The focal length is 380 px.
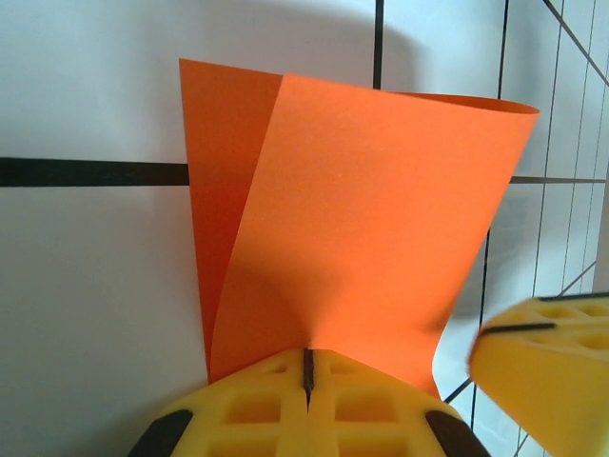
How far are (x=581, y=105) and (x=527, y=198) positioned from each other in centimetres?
12.0

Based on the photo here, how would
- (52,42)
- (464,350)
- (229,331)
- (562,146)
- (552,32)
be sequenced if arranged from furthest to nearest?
(562,146)
(552,32)
(464,350)
(229,331)
(52,42)

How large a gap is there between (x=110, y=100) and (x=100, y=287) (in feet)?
0.09

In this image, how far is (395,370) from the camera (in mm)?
117

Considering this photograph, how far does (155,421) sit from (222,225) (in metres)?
0.04

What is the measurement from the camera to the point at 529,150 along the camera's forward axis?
0.19 meters

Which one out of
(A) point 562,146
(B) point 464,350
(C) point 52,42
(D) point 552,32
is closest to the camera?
(C) point 52,42

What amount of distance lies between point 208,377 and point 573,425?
0.09 m

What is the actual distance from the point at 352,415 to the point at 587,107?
0.30 m

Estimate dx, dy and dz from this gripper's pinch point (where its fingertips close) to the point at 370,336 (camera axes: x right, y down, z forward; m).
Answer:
(0.017, -0.006, 0.008)

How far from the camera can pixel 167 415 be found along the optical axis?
6.4cm

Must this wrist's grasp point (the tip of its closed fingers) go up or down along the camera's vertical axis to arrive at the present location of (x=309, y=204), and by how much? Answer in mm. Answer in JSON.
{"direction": "up", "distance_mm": 39}

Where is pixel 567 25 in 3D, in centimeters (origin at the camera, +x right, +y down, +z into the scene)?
(14.8, -11.5, 20.8)

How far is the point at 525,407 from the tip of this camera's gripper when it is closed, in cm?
6.2

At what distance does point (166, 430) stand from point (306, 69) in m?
0.07

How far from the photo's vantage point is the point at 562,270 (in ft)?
0.92

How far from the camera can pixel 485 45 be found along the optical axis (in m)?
0.14

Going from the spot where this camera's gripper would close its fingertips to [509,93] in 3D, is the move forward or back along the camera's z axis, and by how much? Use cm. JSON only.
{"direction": "forward", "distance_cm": 6.5}

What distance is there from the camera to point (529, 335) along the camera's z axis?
4.29 inches

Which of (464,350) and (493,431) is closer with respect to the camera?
(464,350)

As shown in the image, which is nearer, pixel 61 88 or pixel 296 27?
pixel 61 88

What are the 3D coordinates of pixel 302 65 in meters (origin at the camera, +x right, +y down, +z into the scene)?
(0.000, -0.034, 0.076)

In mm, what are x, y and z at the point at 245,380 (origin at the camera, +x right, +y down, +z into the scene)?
(-11, 30, 75)

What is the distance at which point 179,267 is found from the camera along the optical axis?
6.3 cm

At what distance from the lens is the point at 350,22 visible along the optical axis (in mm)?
85

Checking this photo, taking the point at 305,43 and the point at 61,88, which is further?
the point at 305,43

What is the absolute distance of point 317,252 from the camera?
8.1 centimetres
